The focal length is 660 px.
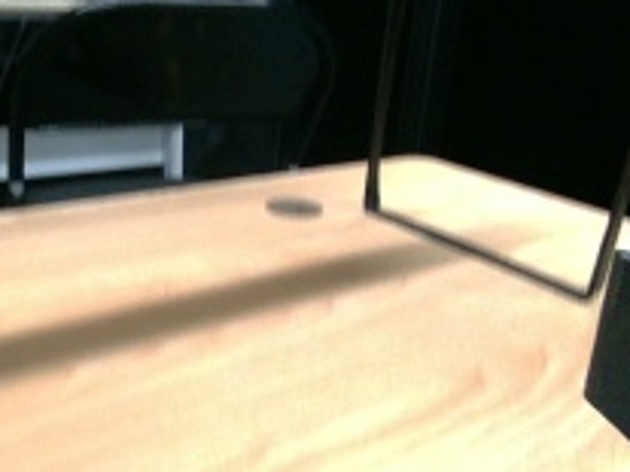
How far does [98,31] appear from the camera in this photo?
809 millimetres

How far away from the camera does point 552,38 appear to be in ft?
4.64

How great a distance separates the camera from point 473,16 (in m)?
1.54

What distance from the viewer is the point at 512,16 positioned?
1472mm

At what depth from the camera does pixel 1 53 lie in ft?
5.68

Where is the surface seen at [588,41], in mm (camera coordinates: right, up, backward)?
(511, 372, -1360)

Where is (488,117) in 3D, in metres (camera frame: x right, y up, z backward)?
(0.372, 0.262, -1.543)

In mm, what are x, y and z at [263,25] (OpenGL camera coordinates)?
(-74, 290, -913)

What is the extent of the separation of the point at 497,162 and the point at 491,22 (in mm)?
303

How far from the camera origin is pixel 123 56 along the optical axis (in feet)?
2.75

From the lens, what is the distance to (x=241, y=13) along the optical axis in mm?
894

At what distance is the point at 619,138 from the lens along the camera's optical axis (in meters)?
1.34

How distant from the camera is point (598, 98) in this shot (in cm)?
135.8
